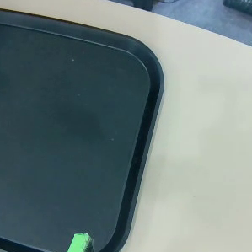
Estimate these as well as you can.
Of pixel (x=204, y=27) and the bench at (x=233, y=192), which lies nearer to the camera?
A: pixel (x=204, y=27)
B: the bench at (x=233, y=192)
B
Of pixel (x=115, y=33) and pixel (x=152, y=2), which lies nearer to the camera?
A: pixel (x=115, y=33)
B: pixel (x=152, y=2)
A
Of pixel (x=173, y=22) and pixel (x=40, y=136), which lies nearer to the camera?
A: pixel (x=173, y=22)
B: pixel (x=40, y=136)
B
